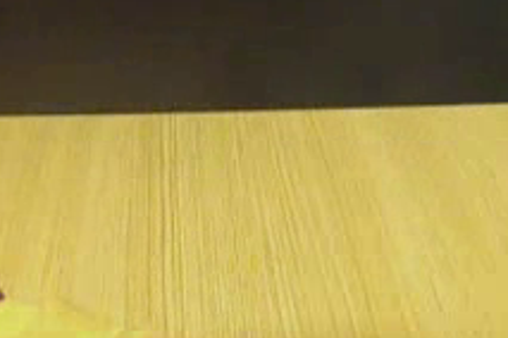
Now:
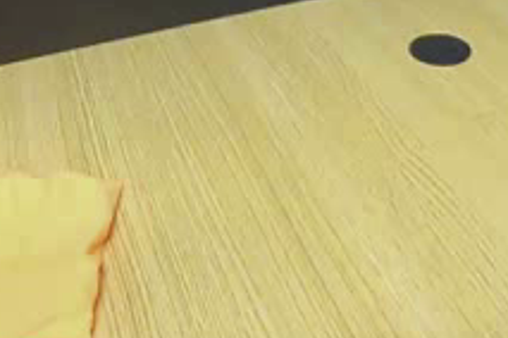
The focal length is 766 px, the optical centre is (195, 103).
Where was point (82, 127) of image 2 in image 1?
[156, 224]
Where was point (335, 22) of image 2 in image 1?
[503, 146]
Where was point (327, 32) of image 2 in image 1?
[493, 158]
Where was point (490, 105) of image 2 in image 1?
out of view
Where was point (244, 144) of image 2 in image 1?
[355, 306]
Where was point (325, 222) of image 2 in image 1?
out of view
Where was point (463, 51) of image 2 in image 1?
out of view
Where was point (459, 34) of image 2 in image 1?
out of view
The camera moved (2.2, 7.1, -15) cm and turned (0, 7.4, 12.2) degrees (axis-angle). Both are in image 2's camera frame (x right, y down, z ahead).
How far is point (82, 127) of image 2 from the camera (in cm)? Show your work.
Match in image 1: (156, 224)
Lens distortion: too large to triangulate
Depth ≈ 58.0 cm
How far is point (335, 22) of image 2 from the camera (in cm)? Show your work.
Match in image 1: (503, 146)
Lens distortion: too large to triangulate
Depth ≈ 68.4 cm
